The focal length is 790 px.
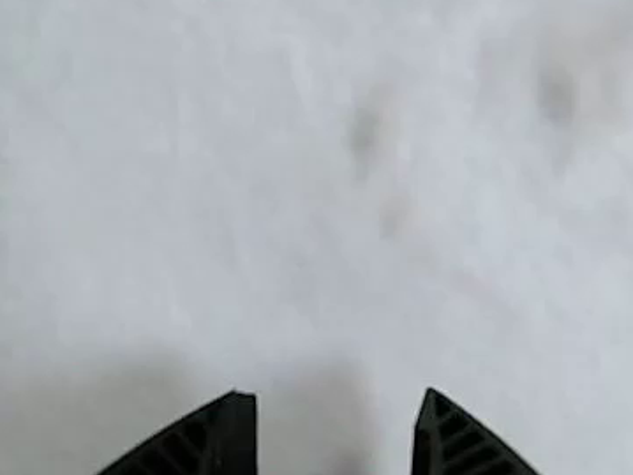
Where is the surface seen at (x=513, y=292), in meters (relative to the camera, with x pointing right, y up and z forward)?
(0.035, -0.010, 0.143)

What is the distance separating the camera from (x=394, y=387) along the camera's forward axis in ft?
0.47

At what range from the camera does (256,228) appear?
0.15 meters

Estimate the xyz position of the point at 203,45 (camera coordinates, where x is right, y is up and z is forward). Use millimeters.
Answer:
(-22, 37, 158)

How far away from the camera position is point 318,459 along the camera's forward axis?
0.14 m

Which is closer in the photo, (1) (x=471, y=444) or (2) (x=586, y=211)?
(1) (x=471, y=444)

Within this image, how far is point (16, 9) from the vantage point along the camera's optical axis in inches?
6.44

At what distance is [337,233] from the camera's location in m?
0.15

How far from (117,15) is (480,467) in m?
0.11

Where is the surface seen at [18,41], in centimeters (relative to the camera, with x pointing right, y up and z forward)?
(-6.0, 3.9, 16.2)

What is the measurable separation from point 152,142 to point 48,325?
0.04 meters

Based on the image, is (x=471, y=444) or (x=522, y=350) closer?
(x=471, y=444)

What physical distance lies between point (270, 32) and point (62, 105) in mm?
43

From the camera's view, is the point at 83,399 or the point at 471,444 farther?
the point at 83,399

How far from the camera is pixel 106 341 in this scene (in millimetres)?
146

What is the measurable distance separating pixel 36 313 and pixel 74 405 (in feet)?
0.06

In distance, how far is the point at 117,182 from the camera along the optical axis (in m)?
0.15

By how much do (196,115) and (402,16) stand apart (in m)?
0.04

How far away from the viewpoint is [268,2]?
0.523ft

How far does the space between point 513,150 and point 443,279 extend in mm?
27

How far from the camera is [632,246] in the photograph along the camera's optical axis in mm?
143
